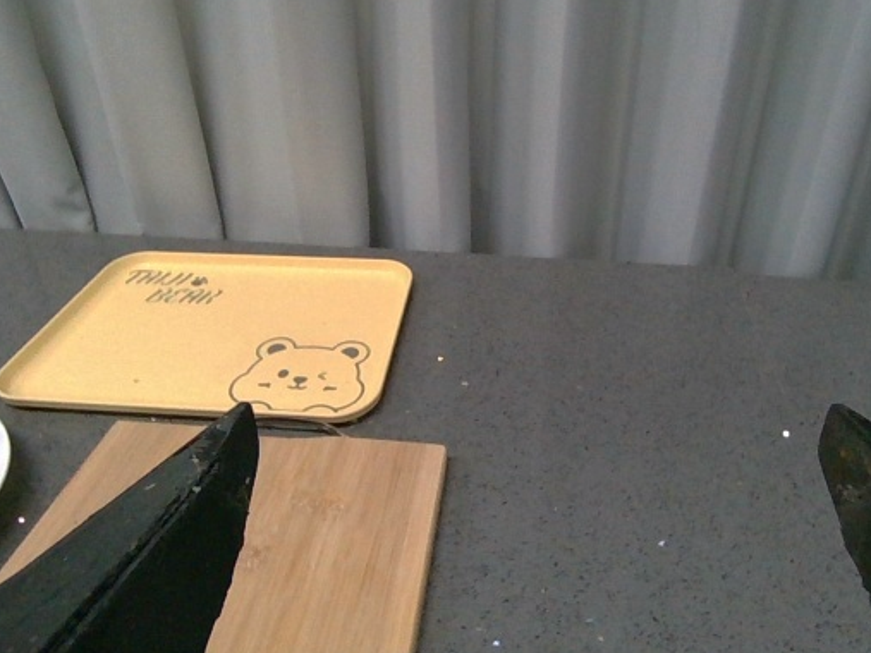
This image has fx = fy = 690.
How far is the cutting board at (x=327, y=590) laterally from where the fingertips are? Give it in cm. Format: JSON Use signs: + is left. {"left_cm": 8.4}
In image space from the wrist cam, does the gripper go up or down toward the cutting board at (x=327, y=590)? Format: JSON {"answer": "down"}
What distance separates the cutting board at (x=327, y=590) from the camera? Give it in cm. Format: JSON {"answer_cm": 36.4}
